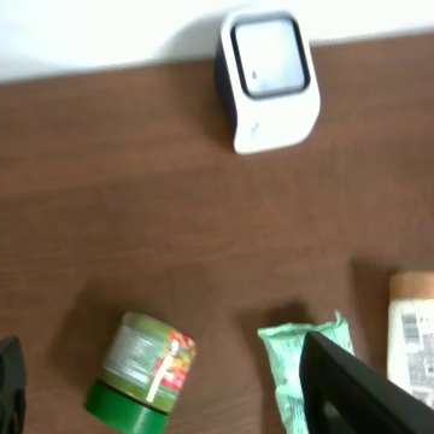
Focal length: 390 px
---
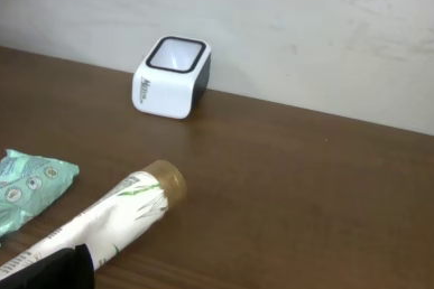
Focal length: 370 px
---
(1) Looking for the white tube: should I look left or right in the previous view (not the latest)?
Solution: right
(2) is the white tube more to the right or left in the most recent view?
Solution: left
